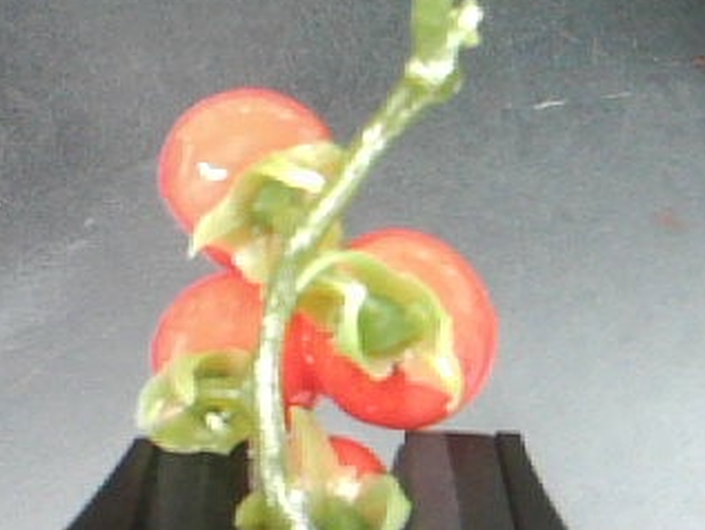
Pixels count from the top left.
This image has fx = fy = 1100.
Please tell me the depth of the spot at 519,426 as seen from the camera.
18.4 inches
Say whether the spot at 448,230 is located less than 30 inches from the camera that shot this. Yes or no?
yes
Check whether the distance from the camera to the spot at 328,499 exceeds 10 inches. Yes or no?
no
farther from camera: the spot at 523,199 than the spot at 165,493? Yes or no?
yes
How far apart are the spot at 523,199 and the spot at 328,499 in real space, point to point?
16.2 inches
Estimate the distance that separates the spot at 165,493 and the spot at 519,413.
14.8 inches
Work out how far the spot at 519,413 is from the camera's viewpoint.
18.5 inches
